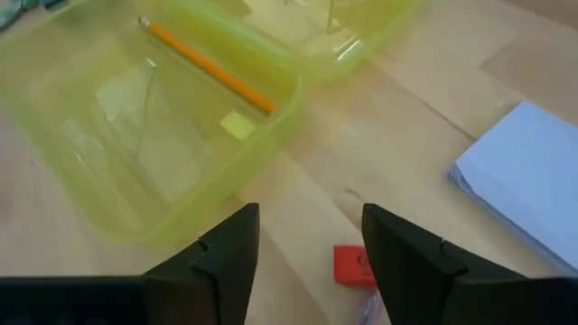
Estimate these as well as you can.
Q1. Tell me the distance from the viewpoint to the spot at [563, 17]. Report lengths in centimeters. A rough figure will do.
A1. It's 22 cm away.

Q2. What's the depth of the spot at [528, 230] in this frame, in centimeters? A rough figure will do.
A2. I'd say 15 cm.

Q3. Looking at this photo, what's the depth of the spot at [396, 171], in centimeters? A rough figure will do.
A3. 18 cm.

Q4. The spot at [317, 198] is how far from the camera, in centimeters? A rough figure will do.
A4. Roughly 18 cm.

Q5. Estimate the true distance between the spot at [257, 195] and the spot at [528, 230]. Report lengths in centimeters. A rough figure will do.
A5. 15 cm

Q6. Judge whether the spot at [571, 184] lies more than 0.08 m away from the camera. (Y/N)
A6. Y

